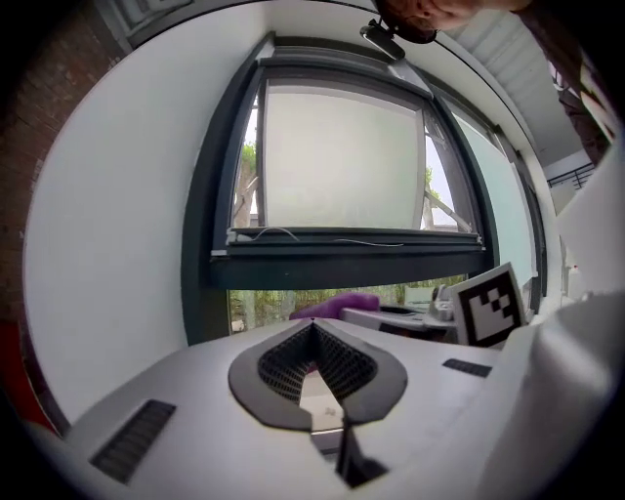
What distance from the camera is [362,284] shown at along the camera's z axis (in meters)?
0.279

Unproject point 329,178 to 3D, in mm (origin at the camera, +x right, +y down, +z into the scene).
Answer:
(70, -291, 571)

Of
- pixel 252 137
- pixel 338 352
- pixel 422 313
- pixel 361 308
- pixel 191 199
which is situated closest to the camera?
pixel 338 352

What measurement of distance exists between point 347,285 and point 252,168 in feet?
1.781

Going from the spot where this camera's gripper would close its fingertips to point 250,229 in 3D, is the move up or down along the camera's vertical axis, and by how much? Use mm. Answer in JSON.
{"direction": "up", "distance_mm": 90}

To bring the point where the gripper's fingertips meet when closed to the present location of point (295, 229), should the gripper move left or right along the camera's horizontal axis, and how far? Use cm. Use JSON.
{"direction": "left", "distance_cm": 4.0}

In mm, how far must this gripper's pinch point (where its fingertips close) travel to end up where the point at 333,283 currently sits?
166

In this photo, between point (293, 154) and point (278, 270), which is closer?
point (278, 270)

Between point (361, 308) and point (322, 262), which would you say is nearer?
point (361, 308)

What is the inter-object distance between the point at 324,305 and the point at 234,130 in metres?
0.429

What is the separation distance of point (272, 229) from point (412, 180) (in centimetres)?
71.9

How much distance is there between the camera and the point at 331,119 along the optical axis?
499 mm

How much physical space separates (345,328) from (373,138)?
0.746 meters

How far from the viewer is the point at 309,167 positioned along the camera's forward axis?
552 millimetres

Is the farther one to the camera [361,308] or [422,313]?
[361,308]

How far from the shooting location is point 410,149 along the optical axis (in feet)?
1.832

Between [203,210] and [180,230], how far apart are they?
57 mm

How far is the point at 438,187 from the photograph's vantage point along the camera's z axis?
531 millimetres

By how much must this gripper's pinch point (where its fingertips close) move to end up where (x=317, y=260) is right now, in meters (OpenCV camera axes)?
(0.002, -0.032, 0.159)

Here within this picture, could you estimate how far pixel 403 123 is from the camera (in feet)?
1.693

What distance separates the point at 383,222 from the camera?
0.640m

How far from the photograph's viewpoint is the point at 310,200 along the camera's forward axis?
58.8 cm

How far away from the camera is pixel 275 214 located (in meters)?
0.588

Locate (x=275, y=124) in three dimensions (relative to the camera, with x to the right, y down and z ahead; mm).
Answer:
(-150, -506, 485)

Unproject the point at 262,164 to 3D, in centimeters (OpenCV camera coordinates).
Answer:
(-20.2, -33.7, 52.7)

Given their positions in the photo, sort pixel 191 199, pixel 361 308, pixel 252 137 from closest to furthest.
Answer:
pixel 361 308 → pixel 191 199 → pixel 252 137

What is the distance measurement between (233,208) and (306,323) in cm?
27.4
